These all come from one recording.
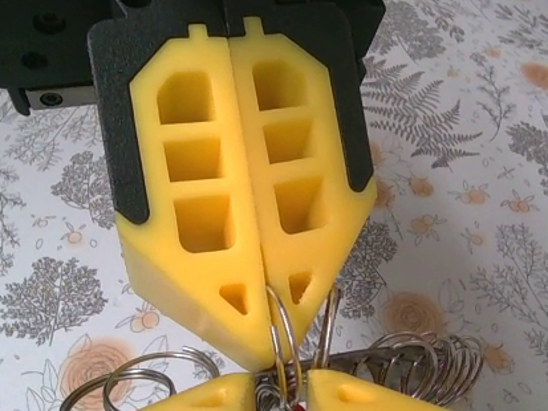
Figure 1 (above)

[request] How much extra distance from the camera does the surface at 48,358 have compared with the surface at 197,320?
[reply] 7.7 inches
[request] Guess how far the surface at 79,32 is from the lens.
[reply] 4.7 inches
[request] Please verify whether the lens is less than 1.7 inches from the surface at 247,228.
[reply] no
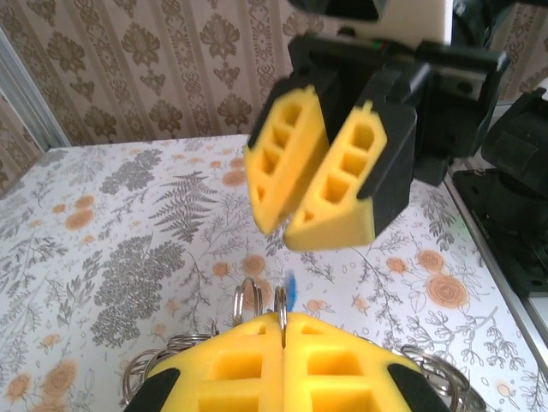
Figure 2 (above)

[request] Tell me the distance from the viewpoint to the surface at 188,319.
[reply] 13.9 inches
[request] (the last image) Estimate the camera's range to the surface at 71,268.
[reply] 16.6 inches
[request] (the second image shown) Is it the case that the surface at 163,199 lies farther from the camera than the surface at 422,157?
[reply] yes
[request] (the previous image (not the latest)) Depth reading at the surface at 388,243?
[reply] 14.6 inches
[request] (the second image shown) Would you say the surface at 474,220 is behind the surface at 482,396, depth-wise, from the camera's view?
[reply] yes
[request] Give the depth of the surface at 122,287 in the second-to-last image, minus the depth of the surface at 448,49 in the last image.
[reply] 7.7 inches
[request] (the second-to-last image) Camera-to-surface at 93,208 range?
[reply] 14.3 inches
